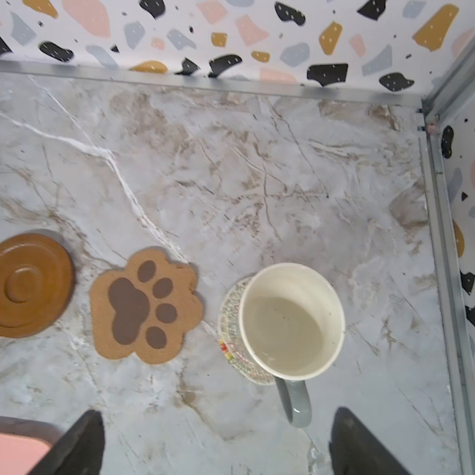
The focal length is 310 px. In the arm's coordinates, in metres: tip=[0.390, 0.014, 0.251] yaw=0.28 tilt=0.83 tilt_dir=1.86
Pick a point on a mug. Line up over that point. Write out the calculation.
Mug: pixel (313, 327)
Where the gripper would land: (216, 389)
Error right in the picture ≈ 0.087 m
Error up in the picture ≈ 0.050 m
Picture right, in the arm's axes = (cos(yaw), sin(yaw)) = (cos(0.28), sin(0.28)) = (0.961, 0.276)
Picture up, in the arm's axes = (-sin(yaw), cos(yaw)) = (-0.276, 0.961)
Move = error right × picture right + error up × picture up = 0.087 × (0.961, 0.276) + 0.050 × (-0.276, 0.961) = (0.070, 0.072) m
Goal = tip + move = (0.390, 0.014) + (0.070, 0.072) = (0.460, 0.086) m
Length of the move = √(0.070² + 0.072²) = 0.100 m
Already lined up (within 0.02 m)? 0.100 ≥ 0.02, so no
